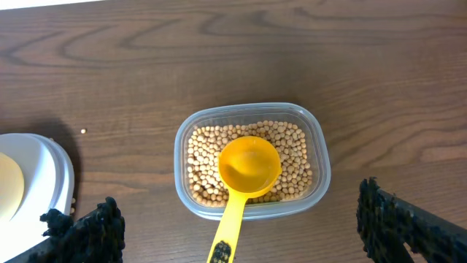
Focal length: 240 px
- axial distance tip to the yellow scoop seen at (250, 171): 140 millimetres
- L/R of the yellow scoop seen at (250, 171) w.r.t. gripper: right
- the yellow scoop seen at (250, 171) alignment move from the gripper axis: right by 20 millimetres and down by 73 millimetres
